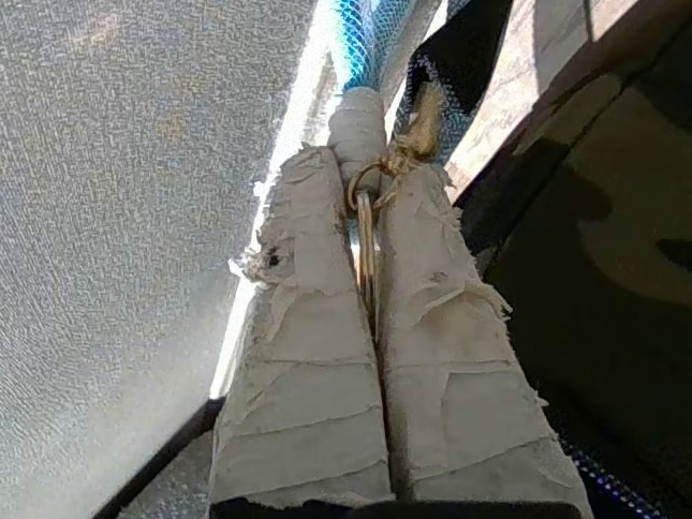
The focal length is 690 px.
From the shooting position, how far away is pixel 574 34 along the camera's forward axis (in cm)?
27.8

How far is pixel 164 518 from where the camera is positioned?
2.251ft

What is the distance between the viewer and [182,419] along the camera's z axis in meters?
0.677

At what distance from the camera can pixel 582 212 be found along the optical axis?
0.611 feet

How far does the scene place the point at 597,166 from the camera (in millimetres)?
195

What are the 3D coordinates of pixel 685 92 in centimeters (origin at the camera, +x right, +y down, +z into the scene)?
(10.2, -5.0, 21.1)

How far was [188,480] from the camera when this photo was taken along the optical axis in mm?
706

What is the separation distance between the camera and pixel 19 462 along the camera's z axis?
13.45 inches

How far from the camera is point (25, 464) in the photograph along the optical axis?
1.145 feet

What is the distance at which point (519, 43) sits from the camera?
297mm
